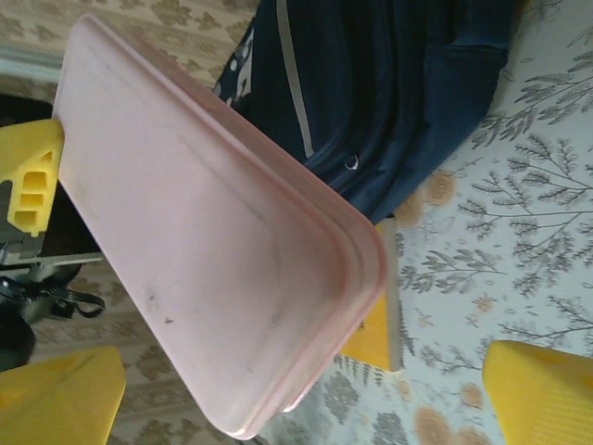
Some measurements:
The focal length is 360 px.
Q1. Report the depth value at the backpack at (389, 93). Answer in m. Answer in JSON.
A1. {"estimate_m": 0.252}

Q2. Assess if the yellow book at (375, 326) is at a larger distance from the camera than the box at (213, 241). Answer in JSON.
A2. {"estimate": true}

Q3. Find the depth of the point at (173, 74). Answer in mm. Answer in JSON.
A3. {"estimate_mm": 141}

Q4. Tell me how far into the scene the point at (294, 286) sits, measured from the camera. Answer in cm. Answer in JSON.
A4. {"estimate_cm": 9.9}

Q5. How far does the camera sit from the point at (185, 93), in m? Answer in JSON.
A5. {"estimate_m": 0.130}

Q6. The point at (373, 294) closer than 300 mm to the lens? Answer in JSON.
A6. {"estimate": true}

